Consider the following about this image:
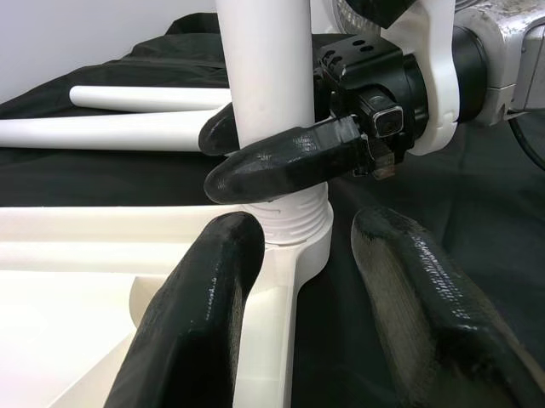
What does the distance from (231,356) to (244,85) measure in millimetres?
114

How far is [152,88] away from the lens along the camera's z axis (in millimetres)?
386

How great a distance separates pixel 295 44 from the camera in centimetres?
13.8

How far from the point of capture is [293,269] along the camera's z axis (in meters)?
0.177

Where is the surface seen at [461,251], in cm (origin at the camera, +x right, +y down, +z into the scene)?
(11.0, 3.0, 20.5)

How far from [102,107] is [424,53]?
38.8 centimetres

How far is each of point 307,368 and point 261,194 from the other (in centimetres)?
8.4

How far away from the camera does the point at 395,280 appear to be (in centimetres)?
6.8

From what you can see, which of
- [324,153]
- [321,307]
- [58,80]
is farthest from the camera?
[58,80]

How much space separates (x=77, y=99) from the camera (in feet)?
1.392

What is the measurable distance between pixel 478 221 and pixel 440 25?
13.6cm

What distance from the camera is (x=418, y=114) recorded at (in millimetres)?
154

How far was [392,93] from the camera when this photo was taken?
0.148 m

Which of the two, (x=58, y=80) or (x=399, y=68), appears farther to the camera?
(x=58, y=80)

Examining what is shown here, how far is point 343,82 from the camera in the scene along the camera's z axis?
14.8 centimetres

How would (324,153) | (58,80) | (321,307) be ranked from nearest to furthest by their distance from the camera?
(324,153) → (321,307) → (58,80)

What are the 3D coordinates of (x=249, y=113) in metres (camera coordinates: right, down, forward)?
(-0.012, -0.038, 0.151)

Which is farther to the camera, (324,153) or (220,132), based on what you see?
(220,132)

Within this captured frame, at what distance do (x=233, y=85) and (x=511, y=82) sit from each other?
4.92 inches

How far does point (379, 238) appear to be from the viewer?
7.7cm

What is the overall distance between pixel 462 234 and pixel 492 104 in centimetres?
8.6

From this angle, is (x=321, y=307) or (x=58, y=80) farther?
(x=58, y=80)

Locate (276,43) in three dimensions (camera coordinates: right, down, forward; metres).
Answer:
(-0.001, -0.062, 0.136)
